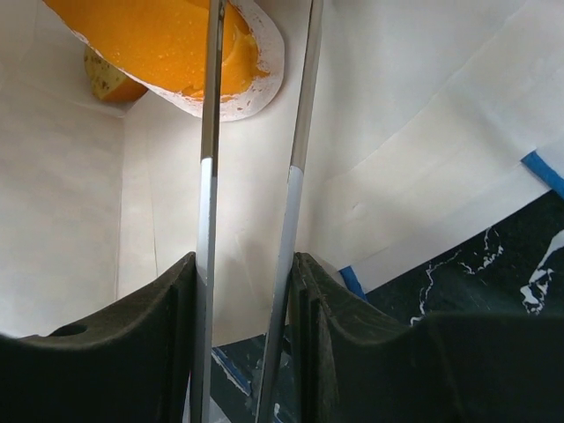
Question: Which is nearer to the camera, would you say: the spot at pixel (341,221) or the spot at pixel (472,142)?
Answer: Of the spot at pixel (341,221) and the spot at pixel (472,142), nearest the camera position is the spot at pixel (472,142).

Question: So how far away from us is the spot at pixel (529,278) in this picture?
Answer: Relative to the camera, the spot at pixel (529,278) sits at a depth of 16.4 centimetres.

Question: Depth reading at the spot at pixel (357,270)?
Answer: The spot at pixel (357,270) lies at roughly 22.0 centimetres from the camera.

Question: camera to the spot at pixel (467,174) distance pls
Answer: Seen from the camera, the spot at pixel (467,174) lies at a depth of 17.2 centimetres.

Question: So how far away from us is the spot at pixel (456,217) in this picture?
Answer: The depth of the spot at pixel (456,217) is 17.9 centimetres.

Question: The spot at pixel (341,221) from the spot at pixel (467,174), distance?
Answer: In the real scene, the spot at pixel (341,221) and the spot at pixel (467,174) are separated by 7.2 centimetres, point to point.

